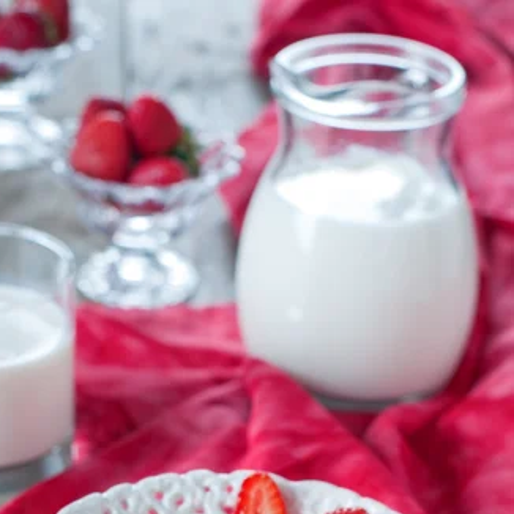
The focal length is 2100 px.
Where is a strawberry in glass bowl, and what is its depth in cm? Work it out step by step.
Pixel: (141, 196)
Opposite edges: (141, 95), (141, 306)
Size in pixels = 306 - 95 = 211 px
True size: about 10.9 cm
Depth = focal length * true size / size in pixels = 2100 * 10.9 / 211 = 108.5 cm
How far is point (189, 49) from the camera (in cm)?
141.7
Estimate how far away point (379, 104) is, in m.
0.957
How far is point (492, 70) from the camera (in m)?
1.263
